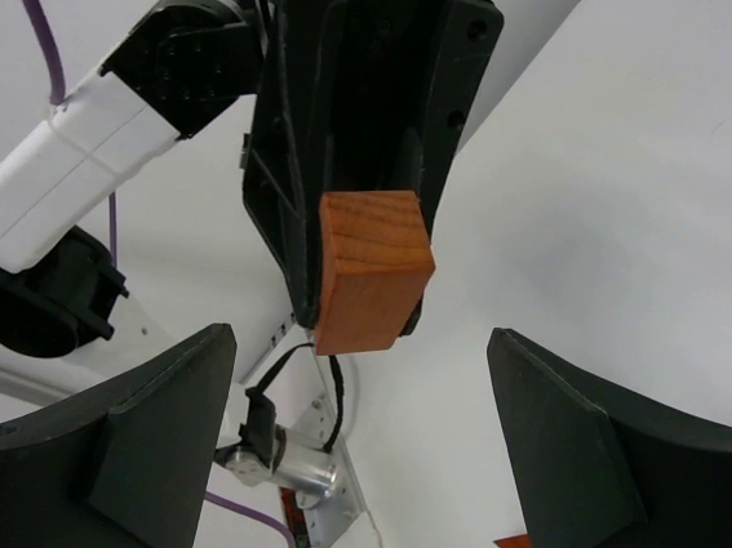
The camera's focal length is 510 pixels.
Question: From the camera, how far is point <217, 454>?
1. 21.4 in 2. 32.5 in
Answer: 1

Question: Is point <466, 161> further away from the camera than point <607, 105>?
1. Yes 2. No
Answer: 1

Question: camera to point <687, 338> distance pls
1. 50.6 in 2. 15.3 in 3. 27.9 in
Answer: 2

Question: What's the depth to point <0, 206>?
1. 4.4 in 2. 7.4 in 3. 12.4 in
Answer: 3

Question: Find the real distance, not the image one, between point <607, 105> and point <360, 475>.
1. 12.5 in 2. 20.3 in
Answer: 2

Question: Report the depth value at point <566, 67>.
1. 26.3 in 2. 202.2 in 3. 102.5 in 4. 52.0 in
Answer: 1

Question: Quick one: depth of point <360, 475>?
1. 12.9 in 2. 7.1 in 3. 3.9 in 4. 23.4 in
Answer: 4

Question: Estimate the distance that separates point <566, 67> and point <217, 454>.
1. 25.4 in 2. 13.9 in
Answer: 1

